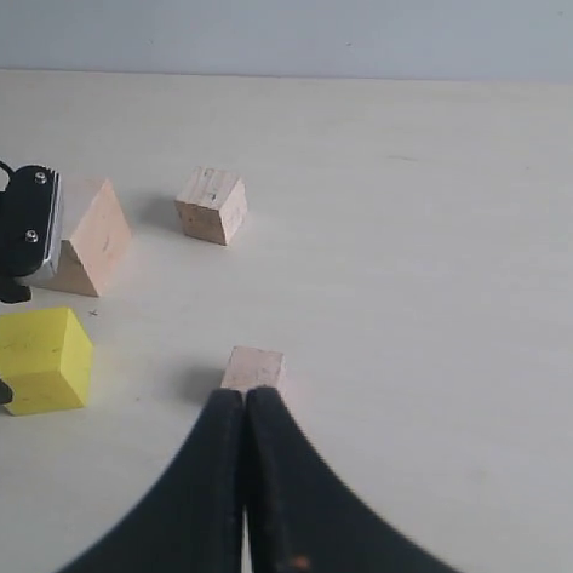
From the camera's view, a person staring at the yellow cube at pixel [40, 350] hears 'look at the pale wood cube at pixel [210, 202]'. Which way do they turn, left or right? right
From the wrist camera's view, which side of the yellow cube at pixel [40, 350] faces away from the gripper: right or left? left
